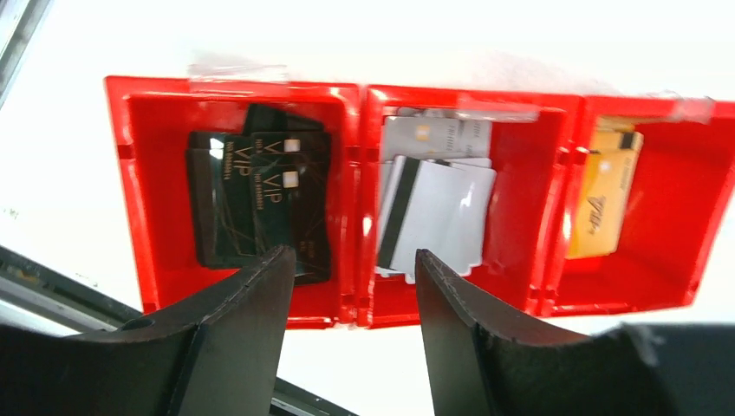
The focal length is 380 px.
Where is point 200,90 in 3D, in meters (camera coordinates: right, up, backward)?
(-0.078, 0.058, -0.176)

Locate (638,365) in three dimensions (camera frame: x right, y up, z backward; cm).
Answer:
(2.4, -1.3, -3.2)

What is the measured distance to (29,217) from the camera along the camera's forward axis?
0.27m

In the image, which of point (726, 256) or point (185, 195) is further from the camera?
point (726, 256)

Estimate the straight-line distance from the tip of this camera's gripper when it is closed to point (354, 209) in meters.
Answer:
0.06

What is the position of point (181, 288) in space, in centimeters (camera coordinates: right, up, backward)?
(-12.0, -4.9, -24.2)

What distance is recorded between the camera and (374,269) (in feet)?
0.72

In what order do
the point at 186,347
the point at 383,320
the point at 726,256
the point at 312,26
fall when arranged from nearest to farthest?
the point at 186,347 < the point at 312,26 < the point at 383,320 < the point at 726,256

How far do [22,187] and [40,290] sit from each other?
0.08m

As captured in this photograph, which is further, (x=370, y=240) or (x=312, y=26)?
(x=312, y=26)

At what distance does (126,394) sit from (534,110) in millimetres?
207

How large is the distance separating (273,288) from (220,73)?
18.6cm

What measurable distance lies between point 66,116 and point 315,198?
17.3cm

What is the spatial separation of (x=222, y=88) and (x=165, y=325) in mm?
135

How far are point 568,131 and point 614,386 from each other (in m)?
0.20

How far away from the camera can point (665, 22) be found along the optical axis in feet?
0.90

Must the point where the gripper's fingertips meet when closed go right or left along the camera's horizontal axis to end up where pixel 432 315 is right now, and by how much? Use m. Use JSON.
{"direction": "right", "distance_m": 0.025}

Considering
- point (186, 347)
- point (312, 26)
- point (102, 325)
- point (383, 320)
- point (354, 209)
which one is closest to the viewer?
point (186, 347)

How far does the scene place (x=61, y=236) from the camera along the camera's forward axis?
273 millimetres

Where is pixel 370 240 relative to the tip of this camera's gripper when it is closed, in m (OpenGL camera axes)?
(0.008, 0.001, -0.062)

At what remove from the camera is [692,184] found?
253 mm

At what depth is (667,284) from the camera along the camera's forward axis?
273 millimetres

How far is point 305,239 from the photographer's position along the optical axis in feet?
0.90

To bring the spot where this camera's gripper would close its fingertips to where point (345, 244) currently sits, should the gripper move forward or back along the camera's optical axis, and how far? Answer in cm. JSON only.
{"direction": "forward", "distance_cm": 6.4}

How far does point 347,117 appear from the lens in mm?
189

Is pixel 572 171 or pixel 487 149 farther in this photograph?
pixel 487 149

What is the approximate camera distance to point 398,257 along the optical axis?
0.939 ft
